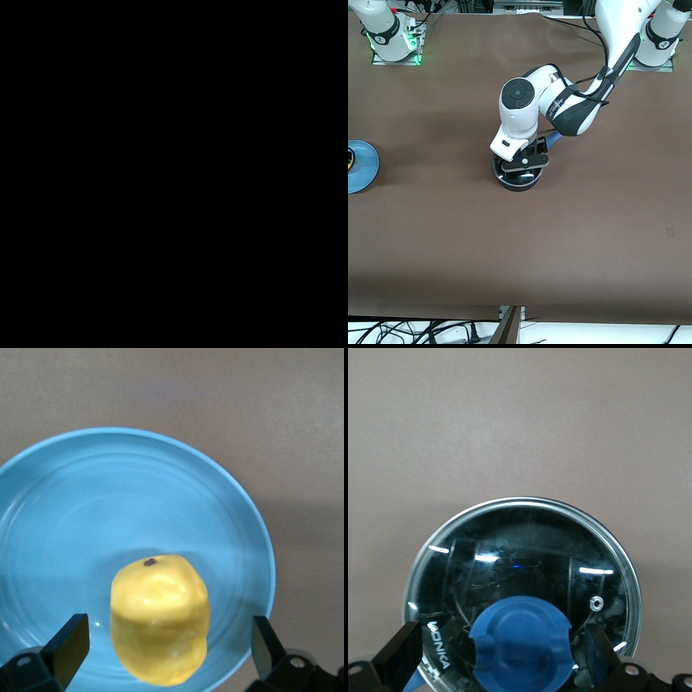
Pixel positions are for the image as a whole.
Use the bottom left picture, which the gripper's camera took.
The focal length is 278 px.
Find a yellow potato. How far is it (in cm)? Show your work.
Location: (161, 619)
Endpoints: (109, 620), (209, 620)
Apparent span = 209 - 109 = 100 px
Real span ≈ 6.1 cm
Depth = focal length · real span / apparent span = 278 · 6.1 / 100 = 17.0 cm
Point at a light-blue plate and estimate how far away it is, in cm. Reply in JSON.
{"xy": [46, 513], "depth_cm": 18.1}
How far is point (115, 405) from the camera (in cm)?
17.2
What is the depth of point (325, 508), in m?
0.20
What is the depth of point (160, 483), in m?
0.18
